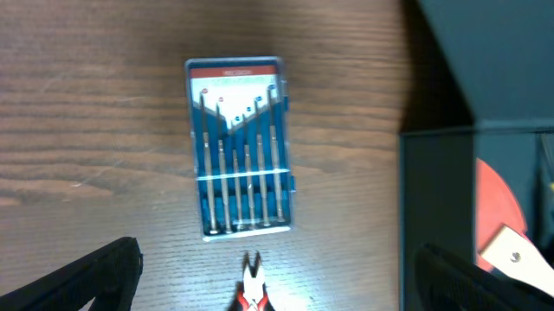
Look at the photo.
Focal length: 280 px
The screwdriver at pixel 202,107 lies ahead of the gripper tips, along the gripper axis, by 5 inches.
